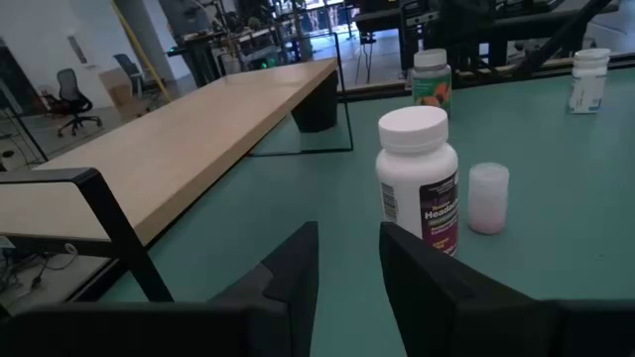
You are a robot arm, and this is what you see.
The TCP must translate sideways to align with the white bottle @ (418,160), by 59 millimeters right.
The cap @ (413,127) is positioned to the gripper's right.
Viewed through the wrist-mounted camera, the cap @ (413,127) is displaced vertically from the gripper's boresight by 15 millimeters up.
